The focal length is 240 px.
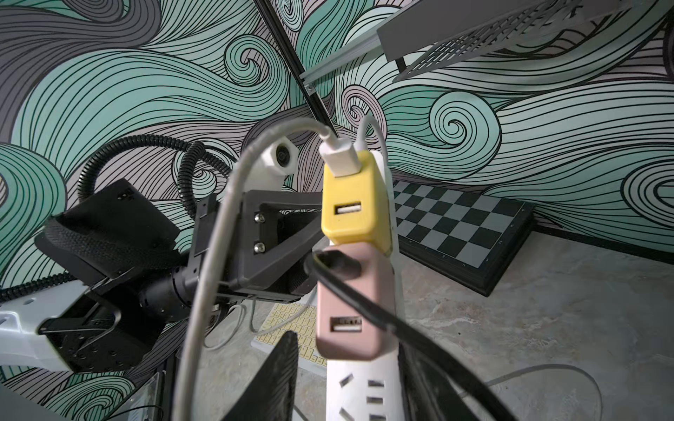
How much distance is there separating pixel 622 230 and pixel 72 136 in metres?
1.029

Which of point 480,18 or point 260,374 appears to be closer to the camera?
point 260,374

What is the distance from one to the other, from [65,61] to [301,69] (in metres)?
0.505

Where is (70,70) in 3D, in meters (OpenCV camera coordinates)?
(-0.558, -0.262, 0.484)

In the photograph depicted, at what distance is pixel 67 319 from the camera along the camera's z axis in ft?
0.655

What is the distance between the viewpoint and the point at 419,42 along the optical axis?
0.247 m

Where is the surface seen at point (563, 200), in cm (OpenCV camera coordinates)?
(37.3, -1.1, 39.9)

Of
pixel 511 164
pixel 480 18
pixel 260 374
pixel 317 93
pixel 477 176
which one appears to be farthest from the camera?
pixel 317 93

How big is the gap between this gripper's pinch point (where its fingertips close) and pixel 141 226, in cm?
19.9

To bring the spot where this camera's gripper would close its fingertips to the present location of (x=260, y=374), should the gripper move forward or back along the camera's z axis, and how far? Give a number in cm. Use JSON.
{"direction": "back", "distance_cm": 2.4}

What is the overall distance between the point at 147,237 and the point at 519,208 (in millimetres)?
535

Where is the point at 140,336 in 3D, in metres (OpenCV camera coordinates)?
(-0.180, 0.106, 0.209)

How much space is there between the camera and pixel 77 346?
200 mm

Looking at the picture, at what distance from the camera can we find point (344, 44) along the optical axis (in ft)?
1.766

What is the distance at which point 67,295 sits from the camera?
213 millimetres

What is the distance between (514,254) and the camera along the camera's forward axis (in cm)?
40.7

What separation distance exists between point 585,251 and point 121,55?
3.110 ft

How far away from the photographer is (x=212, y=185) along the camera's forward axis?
662 millimetres

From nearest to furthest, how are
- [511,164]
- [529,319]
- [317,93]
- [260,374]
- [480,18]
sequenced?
[260,374], [480,18], [529,319], [511,164], [317,93]

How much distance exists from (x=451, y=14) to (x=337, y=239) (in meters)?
0.228

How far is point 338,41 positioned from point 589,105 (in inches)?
18.52

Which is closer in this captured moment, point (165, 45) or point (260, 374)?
point (260, 374)

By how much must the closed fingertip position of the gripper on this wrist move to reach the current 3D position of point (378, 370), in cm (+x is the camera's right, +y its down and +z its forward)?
(1.7, 2.4, 2.1)

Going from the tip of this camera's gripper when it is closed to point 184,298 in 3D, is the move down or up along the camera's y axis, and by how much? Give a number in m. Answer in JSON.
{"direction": "down", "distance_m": 0.021}

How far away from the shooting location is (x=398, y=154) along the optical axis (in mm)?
638

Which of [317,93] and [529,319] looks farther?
[317,93]

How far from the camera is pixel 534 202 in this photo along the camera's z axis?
17.25 inches
